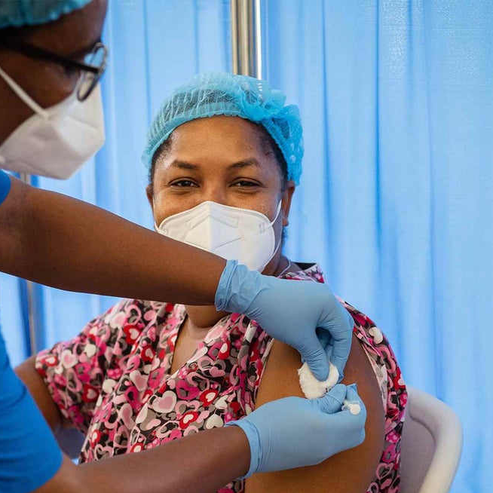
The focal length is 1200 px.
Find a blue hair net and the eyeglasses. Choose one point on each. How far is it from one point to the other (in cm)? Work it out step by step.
Blue hair net: at (231, 103), depth ~ 166.1 cm
Eyeglasses: at (84, 66), depth ~ 116.9 cm
Offset in the image plane ~ 13.7 cm
Depth offset = 166.1 - 116.9 = 49.2 cm
Distance = sqrt(offset in the image plane**2 + depth offset**2) = sqrt(13.7**2 + 49.2**2) = 51.1 cm
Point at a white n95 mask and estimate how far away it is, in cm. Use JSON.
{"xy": [44, 131], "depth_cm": 118.9}
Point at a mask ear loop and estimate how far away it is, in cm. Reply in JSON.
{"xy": [9, 84], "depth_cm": 113.7}
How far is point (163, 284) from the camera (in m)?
1.464
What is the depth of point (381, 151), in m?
1.966
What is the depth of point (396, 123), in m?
1.938
